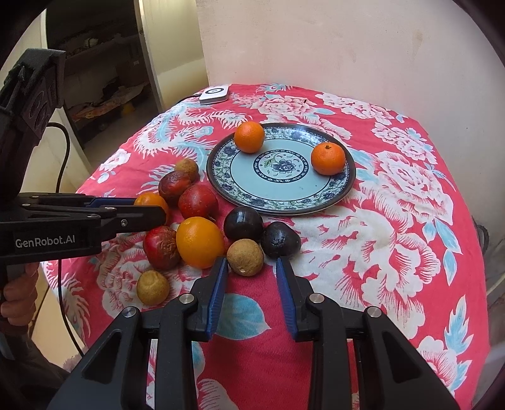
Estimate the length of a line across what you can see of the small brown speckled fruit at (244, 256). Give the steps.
Real span: about 2.4 cm
Edges: (237, 241), (254, 274)
Apparent span = sqrt((254 - 237)^2 + (274 - 241)^2) = 37 px
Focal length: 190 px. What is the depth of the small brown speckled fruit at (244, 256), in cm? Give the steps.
Depth = focal length * real span / apparent span = 190 * 2.4 / 37 = 12.3 cm
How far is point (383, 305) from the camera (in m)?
0.10
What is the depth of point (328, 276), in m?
0.12
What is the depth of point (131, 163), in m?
0.23
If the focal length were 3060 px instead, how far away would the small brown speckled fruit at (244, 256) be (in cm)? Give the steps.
Depth = focal length * real span / apparent span = 3060 * 2.4 / 37 = 198.5 cm
